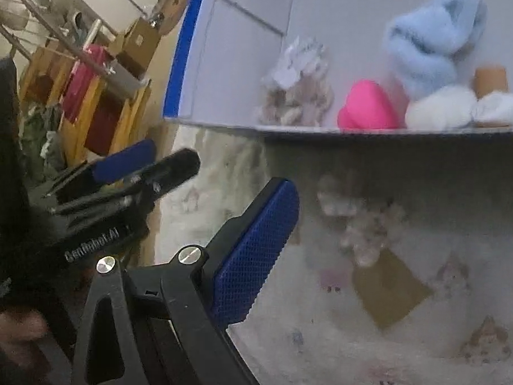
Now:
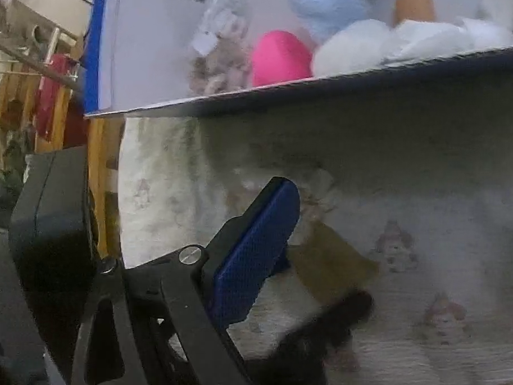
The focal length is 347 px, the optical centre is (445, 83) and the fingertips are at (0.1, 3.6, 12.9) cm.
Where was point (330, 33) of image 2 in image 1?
[426, 92]
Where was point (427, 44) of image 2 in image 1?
[506, 112]
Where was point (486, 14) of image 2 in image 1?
out of view
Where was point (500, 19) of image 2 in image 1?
out of view
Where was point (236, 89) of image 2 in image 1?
[315, 124]
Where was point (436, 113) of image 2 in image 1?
[500, 168]
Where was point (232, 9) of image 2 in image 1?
[318, 51]
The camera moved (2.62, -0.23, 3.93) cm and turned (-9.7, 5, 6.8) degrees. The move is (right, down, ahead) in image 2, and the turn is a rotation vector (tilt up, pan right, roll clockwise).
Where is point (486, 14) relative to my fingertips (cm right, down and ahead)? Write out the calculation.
Match in image 1: out of view, so can't triangulate
Depth by eye ≈ 18.7 cm
Right of the camera = (x - centre x) × depth / focal length = (486 - 445) × 18.7 / 347 = 2.2 cm
Down from the camera = (y - centre y) × depth / focal length = (14 - 83) × 18.7 / 347 = -3.7 cm
Offset = (right, down, depth) - fingertips = (2.2, -3.7, 18.7) - (0.1, 3.6, 12.9) = (2.1, -7.3, 5.8) cm
Between the fingers? no
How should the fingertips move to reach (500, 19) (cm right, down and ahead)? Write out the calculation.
Match in image 1: out of view, so can't triangulate
Depth by eye ≈ 18.2 cm
Right of the camera = (x - centre x) × depth / focal length = (500 - 445) × 18.2 / 347 = 2.9 cm
Down from the camera = (y - centre y) × depth / focal length = (19 - 83) × 18.2 / 347 = -3.4 cm
Offset = (right, down, depth) - fingertips = (2.9, -3.4, 18.2) - (0.1, 3.6, 12.9) = (2.8, -7.0, 5.3) cm
Between the fingers? no
